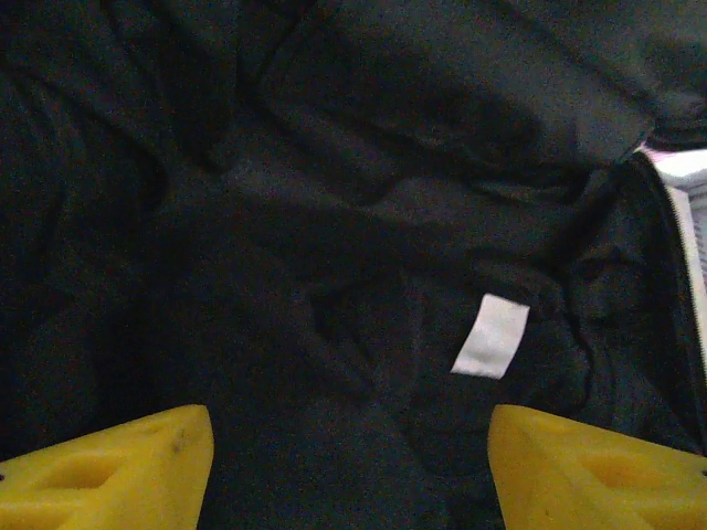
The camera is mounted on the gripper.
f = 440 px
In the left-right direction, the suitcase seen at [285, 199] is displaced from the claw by 3.2 cm to the left.
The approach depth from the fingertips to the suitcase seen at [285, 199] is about 14.6 cm.
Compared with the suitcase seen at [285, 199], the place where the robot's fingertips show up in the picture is lower.
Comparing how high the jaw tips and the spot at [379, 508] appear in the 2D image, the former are higher.
